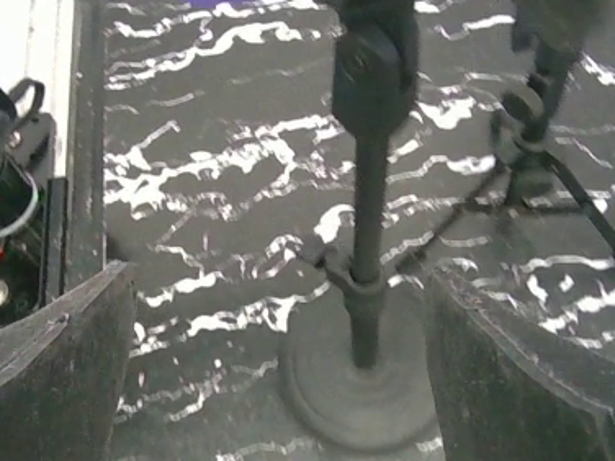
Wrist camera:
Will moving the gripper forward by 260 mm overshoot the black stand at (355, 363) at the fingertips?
Yes
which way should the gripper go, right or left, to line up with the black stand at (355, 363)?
Right
